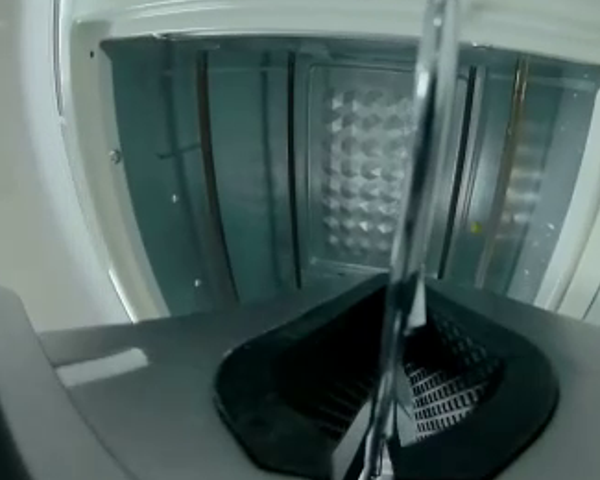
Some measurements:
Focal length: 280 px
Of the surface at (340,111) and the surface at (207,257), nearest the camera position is the surface at (207,257).
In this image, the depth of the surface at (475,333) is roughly 67 mm.
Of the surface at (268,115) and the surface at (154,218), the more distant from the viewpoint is the surface at (268,115).
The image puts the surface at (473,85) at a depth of 198 mm.
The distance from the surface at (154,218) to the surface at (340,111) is 230 mm.
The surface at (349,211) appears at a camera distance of 375 mm.
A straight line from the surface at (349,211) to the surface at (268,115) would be 173 mm long.
